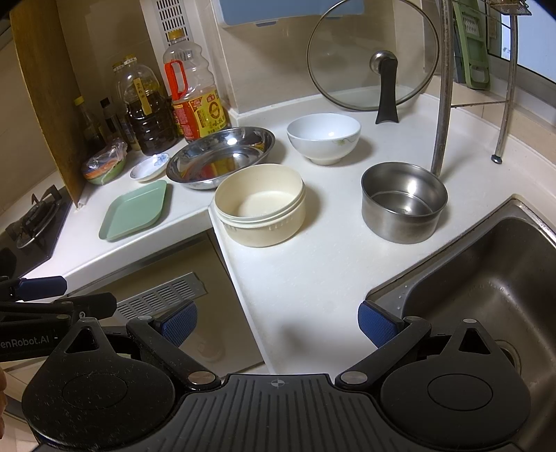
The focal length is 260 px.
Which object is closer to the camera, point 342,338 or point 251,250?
point 342,338

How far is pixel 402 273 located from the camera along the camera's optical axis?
27.6 cm

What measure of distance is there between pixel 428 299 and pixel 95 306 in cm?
41.0

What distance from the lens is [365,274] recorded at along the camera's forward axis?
28.0 centimetres

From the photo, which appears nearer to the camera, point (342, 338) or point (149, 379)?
point (149, 379)

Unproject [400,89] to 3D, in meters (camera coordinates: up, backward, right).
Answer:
(0.422, -0.575, 0.341)

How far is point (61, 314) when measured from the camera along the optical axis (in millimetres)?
119

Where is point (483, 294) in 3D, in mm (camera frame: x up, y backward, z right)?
(-106, -400, 420)

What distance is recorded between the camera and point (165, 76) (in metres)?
0.58

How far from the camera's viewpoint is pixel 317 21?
0.42 meters

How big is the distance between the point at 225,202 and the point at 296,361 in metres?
0.23

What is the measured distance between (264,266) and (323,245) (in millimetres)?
76

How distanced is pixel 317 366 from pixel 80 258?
0.45 meters

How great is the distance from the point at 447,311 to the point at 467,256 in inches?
5.20

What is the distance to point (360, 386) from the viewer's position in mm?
54

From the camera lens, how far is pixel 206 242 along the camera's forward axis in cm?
47.5

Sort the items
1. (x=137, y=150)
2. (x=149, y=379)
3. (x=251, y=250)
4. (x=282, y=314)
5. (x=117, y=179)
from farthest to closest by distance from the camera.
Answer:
(x=137, y=150) > (x=117, y=179) > (x=251, y=250) > (x=282, y=314) > (x=149, y=379)

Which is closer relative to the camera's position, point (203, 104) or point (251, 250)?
point (251, 250)

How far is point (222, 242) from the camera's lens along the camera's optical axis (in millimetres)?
346

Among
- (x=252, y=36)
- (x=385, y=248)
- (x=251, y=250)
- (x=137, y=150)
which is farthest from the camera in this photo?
(x=137, y=150)

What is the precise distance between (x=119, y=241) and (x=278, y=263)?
11.27 inches

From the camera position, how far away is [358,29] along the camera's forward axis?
460 millimetres

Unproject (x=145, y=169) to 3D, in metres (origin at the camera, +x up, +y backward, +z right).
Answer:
(0.175, -0.557, -0.315)
